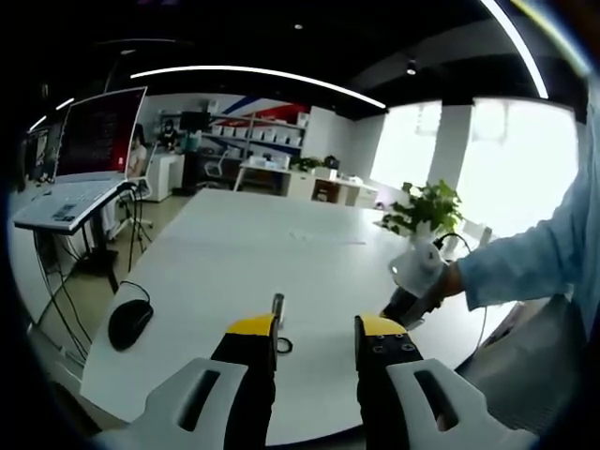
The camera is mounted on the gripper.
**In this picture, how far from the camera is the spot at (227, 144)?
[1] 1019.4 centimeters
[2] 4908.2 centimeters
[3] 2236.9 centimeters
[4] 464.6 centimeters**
4

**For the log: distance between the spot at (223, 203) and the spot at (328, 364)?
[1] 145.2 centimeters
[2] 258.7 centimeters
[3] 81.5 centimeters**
3

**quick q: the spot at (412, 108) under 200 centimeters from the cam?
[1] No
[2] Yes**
1

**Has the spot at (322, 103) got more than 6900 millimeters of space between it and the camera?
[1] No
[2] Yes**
1

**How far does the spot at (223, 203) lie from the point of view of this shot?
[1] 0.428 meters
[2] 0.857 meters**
2

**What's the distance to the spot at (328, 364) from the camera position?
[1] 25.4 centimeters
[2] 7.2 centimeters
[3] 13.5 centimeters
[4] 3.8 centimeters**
1

